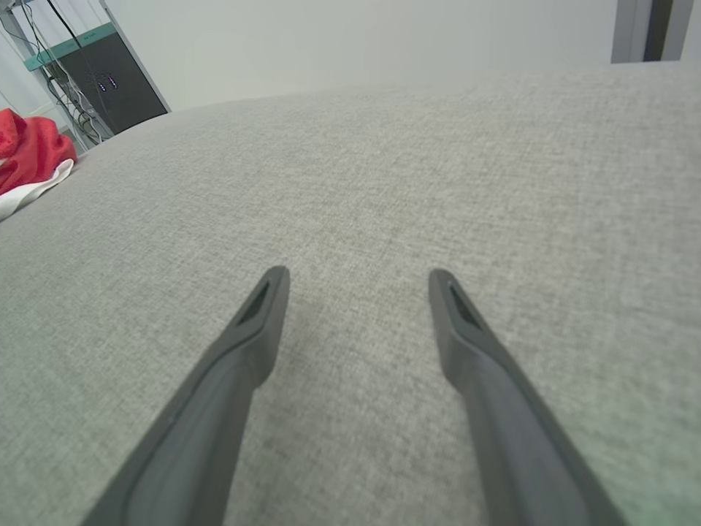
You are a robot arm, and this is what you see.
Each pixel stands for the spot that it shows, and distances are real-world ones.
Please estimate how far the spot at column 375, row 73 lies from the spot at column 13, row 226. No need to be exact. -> 0.51 metres.
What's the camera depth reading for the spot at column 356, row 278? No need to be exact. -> 0.11 metres.
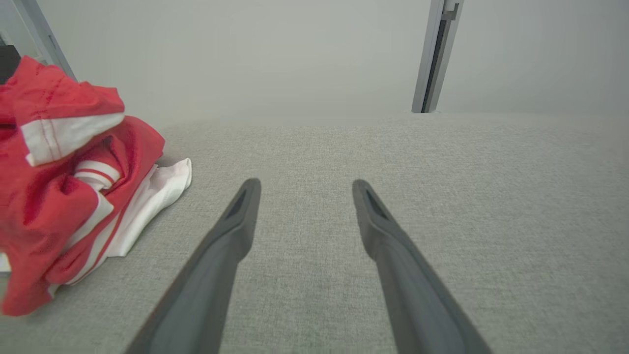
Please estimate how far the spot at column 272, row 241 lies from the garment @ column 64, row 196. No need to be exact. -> 0.15 metres.
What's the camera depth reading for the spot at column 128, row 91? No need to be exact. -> 0.70 metres.
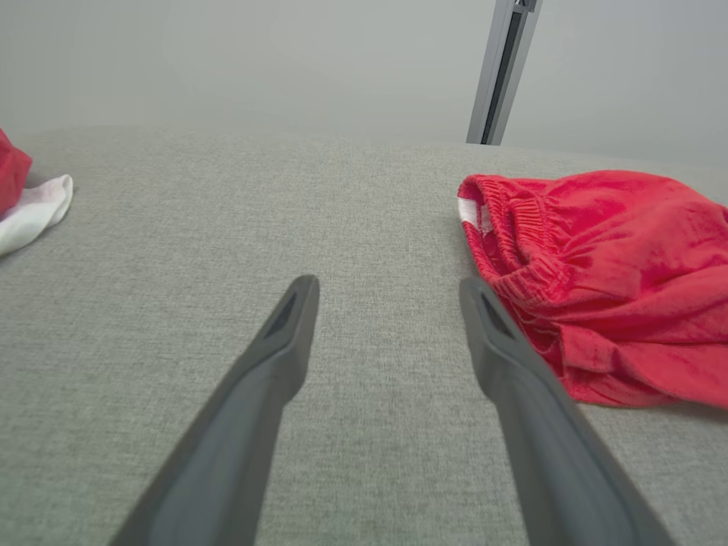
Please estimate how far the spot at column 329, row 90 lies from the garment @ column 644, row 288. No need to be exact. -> 0.59 metres.
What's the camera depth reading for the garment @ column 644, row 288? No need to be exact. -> 0.15 metres.
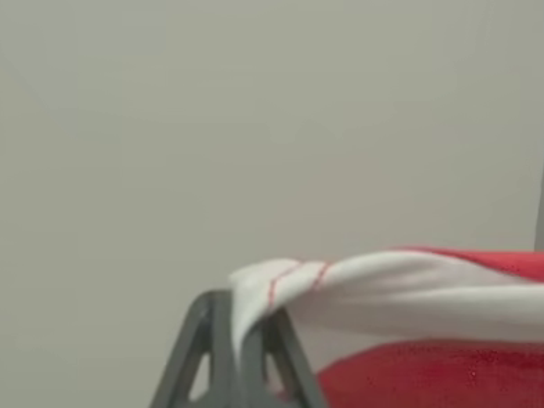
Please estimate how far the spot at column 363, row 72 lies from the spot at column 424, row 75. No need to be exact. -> 0.05 metres.
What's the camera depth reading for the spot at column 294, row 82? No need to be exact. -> 0.54 metres.
